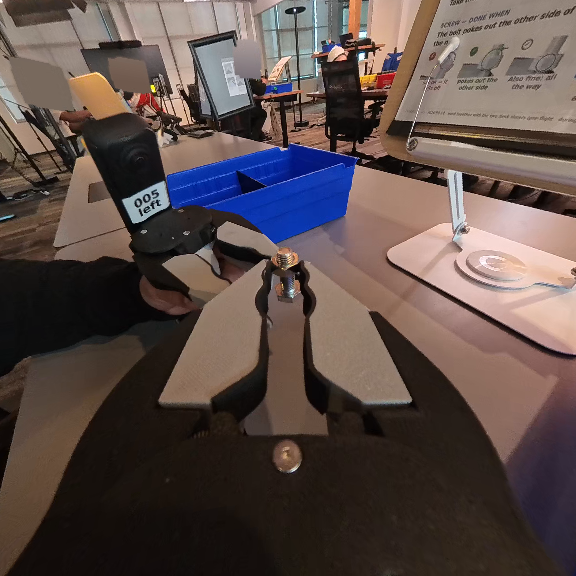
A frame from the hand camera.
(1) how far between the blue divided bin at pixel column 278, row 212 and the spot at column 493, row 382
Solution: 12.9 in.
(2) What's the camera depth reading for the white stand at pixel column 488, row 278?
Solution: 11.9 in.
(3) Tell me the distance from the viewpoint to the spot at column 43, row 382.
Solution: 10.4 in.
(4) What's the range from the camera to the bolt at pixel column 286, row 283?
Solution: 6.1 in.
